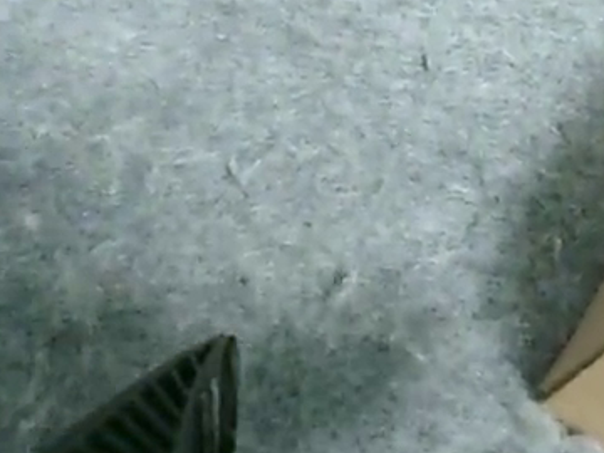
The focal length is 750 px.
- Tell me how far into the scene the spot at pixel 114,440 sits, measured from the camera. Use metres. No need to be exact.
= 0.10
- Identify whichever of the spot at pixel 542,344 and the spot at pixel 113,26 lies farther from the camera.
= spot at pixel 113,26
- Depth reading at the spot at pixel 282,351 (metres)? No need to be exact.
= 0.18
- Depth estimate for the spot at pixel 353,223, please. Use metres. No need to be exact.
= 0.20
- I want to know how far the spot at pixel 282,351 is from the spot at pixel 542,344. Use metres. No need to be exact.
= 0.07
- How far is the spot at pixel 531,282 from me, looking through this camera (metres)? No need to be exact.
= 0.20
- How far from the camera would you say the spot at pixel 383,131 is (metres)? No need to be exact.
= 0.22
